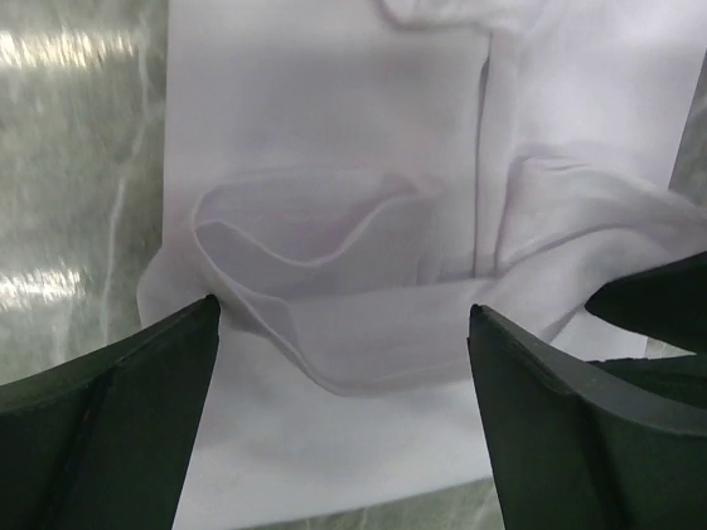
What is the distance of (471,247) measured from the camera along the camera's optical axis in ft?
0.664

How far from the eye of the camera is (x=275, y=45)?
0.158 metres

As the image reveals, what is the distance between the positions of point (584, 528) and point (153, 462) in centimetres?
8.4

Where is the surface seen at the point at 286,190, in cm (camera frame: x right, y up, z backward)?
(-2.3, 2.6, -17.3)

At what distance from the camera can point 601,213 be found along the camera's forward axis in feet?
0.685

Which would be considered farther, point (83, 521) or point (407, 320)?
point (407, 320)

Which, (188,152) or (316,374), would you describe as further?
(316,374)

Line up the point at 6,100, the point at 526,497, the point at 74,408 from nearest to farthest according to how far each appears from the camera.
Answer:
the point at 74,408
the point at 526,497
the point at 6,100

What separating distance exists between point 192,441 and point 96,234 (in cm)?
7.5

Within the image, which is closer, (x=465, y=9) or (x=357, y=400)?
(x=465, y=9)

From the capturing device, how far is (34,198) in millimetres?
150

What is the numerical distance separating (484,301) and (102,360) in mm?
151

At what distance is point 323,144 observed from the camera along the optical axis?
173 millimetres

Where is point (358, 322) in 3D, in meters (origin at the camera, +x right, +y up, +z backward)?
(0.002, -0.023, -0.194)

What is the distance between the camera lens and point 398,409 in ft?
0.702

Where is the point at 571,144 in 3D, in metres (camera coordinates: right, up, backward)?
(0.094, 0.052, -0.209)

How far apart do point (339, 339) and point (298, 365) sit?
0.062 feet

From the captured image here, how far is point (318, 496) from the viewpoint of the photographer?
21.4 cm

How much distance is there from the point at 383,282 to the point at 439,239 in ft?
0.092

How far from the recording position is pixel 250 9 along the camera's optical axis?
0.152 metres

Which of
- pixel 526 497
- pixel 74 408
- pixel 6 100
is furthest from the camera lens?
pixel 6 100

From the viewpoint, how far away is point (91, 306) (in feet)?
0.543

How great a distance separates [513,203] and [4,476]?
0.182 m
